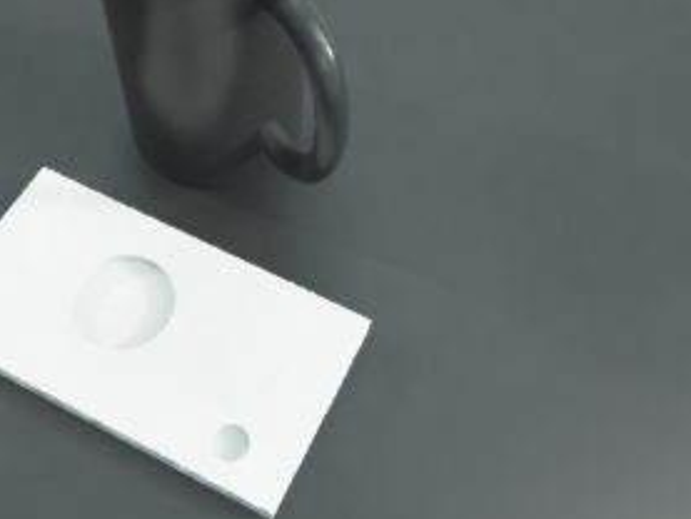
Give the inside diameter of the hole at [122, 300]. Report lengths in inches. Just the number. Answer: 1.4
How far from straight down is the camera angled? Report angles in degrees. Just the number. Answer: 29
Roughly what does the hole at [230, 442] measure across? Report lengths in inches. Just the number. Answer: 0.5
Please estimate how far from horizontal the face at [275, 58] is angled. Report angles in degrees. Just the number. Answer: 90
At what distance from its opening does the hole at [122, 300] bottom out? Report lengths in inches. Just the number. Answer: 0.2
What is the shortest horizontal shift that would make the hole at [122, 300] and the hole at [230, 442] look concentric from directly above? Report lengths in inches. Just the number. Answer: 2.4
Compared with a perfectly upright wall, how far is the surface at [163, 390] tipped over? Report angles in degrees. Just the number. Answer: 90
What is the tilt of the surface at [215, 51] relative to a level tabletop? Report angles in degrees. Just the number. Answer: 90
